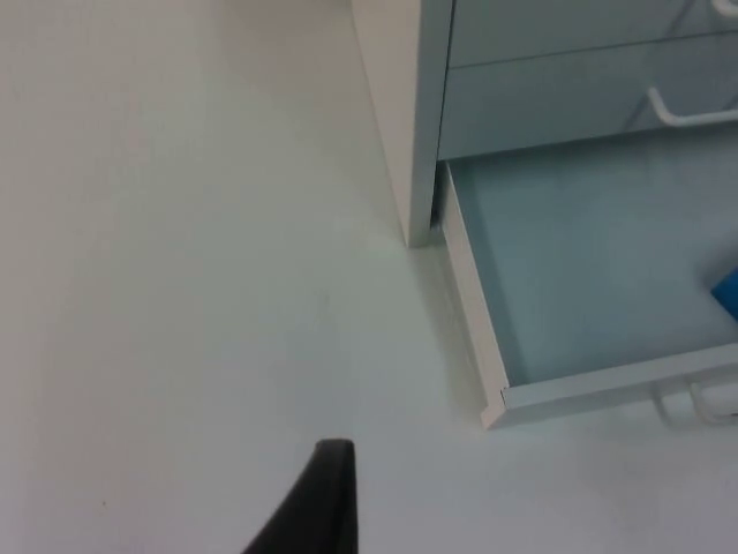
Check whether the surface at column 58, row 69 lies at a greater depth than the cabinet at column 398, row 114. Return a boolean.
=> true
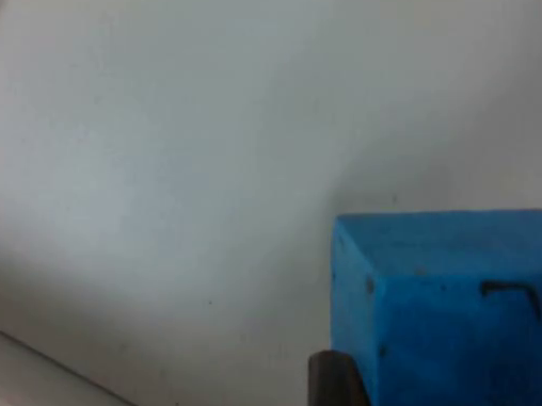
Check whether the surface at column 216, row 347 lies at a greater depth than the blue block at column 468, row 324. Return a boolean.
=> true
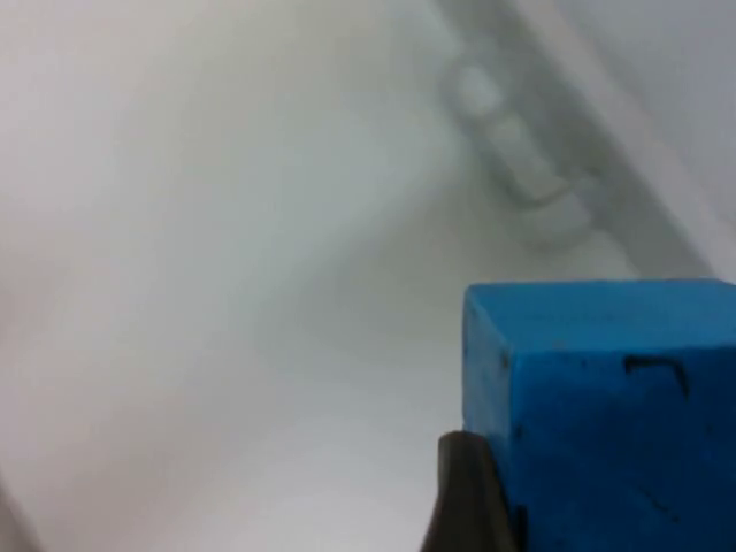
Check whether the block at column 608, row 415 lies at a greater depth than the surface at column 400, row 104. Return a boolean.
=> false
